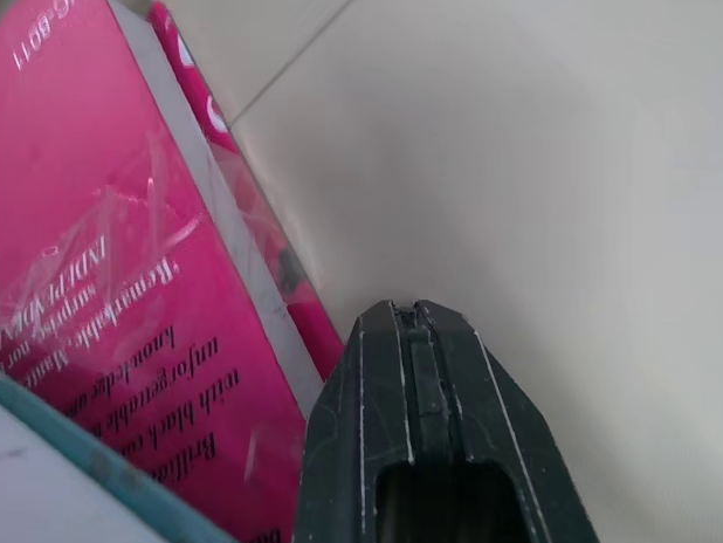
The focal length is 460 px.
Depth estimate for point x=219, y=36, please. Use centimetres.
12.1 centimetres
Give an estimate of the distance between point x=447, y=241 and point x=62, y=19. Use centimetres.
10.7 centimetres
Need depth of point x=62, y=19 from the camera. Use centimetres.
11.0 centimetres
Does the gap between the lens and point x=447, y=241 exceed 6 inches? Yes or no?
no
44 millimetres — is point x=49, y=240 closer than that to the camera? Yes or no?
no
